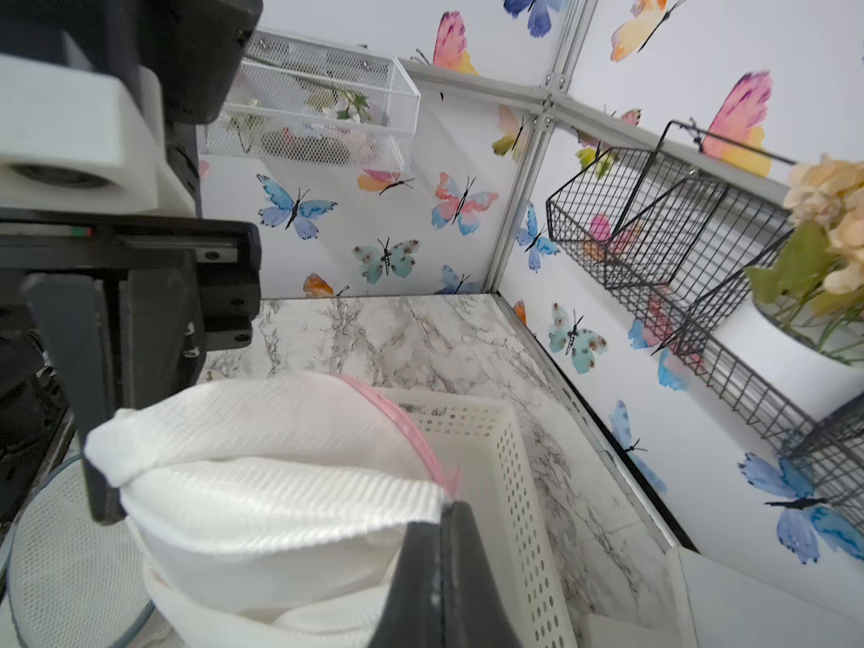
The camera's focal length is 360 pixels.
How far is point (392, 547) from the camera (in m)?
0.09
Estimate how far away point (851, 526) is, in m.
0.36
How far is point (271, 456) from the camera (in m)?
0.10
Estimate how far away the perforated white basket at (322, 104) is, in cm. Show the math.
Physical size ≈ 16.7 cm
Edges: (307, 162), (320, 44)
Size in pixels = √((320 - 307)² + (162 - 44)²) = 119 px
Depth = focal length × physical size / size in pixels = 360 × 16.7 / 119 = 50.5 cm
